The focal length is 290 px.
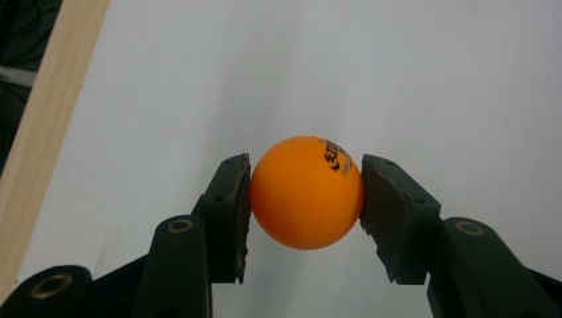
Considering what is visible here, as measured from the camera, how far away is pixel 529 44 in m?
0.206

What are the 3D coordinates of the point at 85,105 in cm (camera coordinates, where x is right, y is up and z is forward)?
(-20.5, 5.7, 29.9)

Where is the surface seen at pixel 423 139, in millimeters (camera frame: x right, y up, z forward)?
(107, 15, 215)

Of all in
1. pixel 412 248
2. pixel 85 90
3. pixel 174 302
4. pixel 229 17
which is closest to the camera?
pixel 174 302

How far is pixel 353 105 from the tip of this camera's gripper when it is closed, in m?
0.137

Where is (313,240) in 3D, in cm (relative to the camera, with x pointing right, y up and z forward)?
(0.9, -2.4, 8.3)

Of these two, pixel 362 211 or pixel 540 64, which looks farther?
pixel 540 64

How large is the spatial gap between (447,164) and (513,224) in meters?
0.057

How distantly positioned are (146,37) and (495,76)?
311mm

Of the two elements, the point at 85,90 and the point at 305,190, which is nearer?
the point at 305,190

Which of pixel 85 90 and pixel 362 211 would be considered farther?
pixel 85 90

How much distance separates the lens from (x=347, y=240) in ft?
0.715

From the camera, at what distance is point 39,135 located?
330 millimetres

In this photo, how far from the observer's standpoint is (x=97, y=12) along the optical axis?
330 millimetres

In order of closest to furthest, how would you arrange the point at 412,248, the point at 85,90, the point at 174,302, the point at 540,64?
1. the point at 174,302
2. the point at 412,248
3. the point at 540,64
4. the point at 85,90

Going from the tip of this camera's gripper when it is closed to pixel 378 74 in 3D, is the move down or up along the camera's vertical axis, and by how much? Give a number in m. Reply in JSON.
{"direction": "up", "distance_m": 0.075}

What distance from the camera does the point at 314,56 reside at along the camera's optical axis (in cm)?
24.5

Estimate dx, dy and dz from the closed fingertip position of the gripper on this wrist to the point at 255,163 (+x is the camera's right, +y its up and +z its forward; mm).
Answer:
(-32, 4, 131)

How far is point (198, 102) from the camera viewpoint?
26.6 centimetres

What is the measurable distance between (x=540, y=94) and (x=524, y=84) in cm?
1.2

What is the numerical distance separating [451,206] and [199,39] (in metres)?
0.259

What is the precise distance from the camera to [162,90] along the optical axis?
0.278m

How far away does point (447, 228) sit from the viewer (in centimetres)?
6.5

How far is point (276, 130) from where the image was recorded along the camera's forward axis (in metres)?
0.244

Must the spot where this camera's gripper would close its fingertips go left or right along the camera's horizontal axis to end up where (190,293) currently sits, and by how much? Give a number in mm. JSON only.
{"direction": "left", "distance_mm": 25}

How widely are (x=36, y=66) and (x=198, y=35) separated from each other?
57.19 inches
